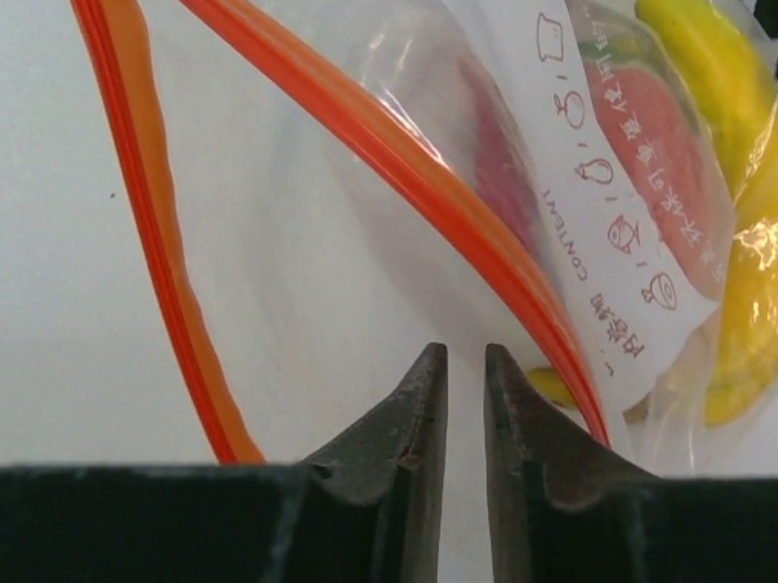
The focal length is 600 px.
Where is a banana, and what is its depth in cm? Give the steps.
Position in the image: (764, 151)
Edge pixels: (712, 4), (776, 376)
Apparent size = √((776 - 712)² + (376 - 4)²) = 377 px
Physical size ≈ 14.0 cm
Depth = focal length × physical size / apparent size = 600 × 14.0 / 377 = 22.3 cm
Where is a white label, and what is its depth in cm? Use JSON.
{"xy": [636, 307], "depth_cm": 16.7}
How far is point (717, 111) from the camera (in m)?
0.21
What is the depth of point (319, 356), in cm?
20.4
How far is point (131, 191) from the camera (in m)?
0.17
